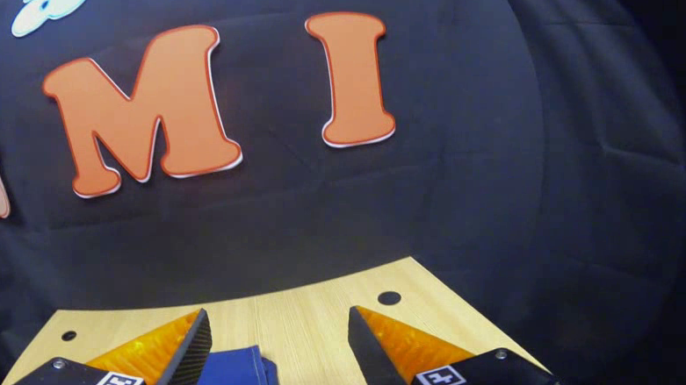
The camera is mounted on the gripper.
### Could you estimate how far the spot at pixel (213, 232) is from the camera?
540 millimeters.

### Could you estimate how far the spot at pixel (126, 102) is from the camera?
366 millimeters.

### Could you estimate how far the spot at pixel (359, 174) is from the camera?
616 millimeters.

### Could you estimate how far the spot at pixel (352, 199) is from the camera?
635 millimeters.

### Could you estimate how far the spot at pixel (251, 161) is from the camera?
516 millimeters.

### Could you estimate how far the spot at pixel (112, 148) is from the camera?
384 millimeters.

